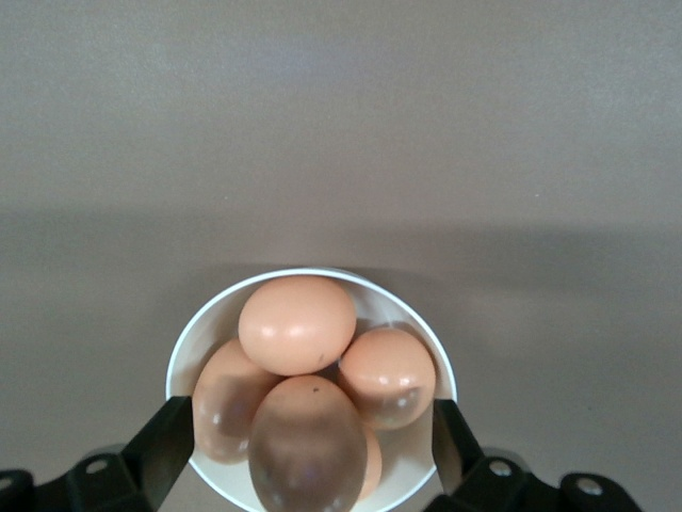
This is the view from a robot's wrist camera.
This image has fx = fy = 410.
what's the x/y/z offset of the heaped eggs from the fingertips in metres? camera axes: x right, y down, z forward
(-0.002, -0.007, -0.013)
